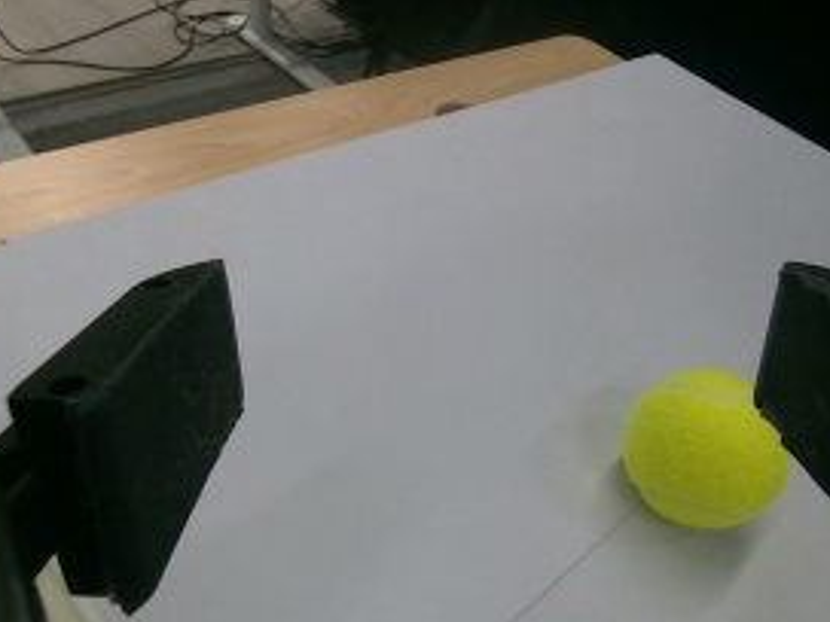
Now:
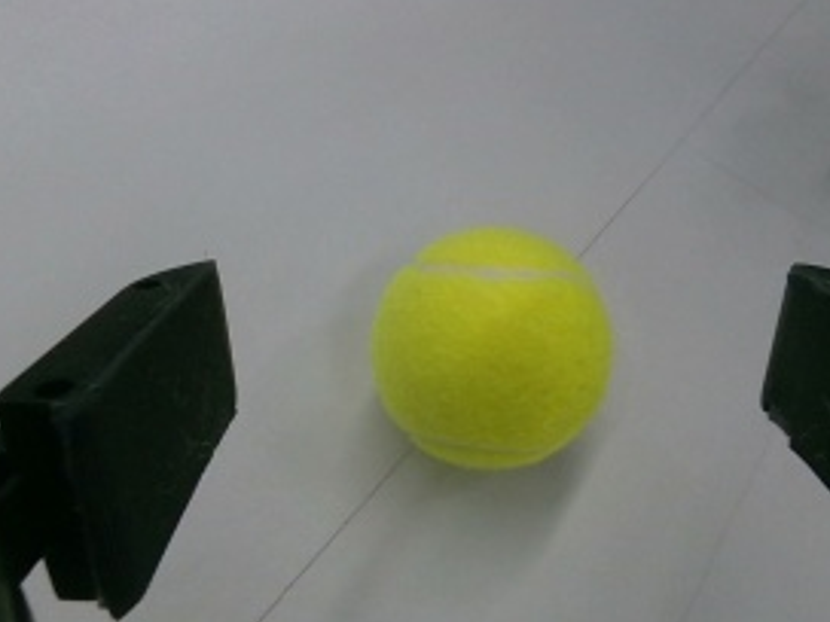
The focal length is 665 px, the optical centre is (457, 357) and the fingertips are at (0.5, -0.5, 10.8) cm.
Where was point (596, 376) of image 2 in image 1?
[783, 472]
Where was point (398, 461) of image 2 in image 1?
[629, 513]
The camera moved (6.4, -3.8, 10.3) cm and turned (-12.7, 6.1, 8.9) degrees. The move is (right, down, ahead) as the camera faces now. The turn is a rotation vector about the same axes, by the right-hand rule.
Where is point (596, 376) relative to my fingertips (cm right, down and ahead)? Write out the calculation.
In image 1: (783, 472)
Lens distortion: small
Corrected for the turn = (783, 472) rotated by (12.7, -6.1, -8.9) degrees = (700, 278)
Disparity in x = 700 - 596 = 104 px
Pixels from centre = 700 - 457 = 243 px
Depth = (focal length * move right - pixels from centre * move ahead) / disparity = (665 * 6.4 - 243 * 10.3) / 104 = (4256 - 2502.9) / 104 = 1753.1 / 104 = 16.9 cm
Right of the camera = (x - centre x) * depth / focal length = (596 - 457) * 16.9 / 665 = 3.5 cm
Down from the camera = (y - centre y) * depth / focal length = (376 - 357) * 16.9 / 665 = 0.5 cm
Offset = (right, down, depth) - fingertips = (3.5, 0.5, 16.9) - (0.5, -0.5, 10.8) = (3.0, 1.0, 6.1) cm
Between the fingers? no
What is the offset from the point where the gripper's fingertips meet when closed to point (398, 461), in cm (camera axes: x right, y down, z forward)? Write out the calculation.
In image 1: (629, 513)
Lens distortion: small
Corrected for the turn = (629, 513) rotated by (12.7, -6.1, -8.9) degrees = (562, 340)
Disparity in x = 562 - 398 = 164 px
Pixels from centre = 562 - 457 = 105 px
Depth = (focal length * move right - pixels from centre * move ahead) / disparity = (665 * 6.4 - 105 * 10.3) / 164 = (4256 - 1081.5) / 164 = 3174.5 / 164 = 19.4 cm
Right of the camera = (x - centre x) * depth / focal length = (398 - 457) * 19.4 / 665 = -1.7 cm
Down from the camera = (y - centre y) * depth / focal length = (461 - 357) * 19.4 / 665 = 3.0 cm
Offset = (right, down, depth) - fingertips = (-1.7, 3.0, 19.4) - (0.5, -0.5, 10.8) = (-2.2, 3.5, 8.6) cm
Between the fingers? no
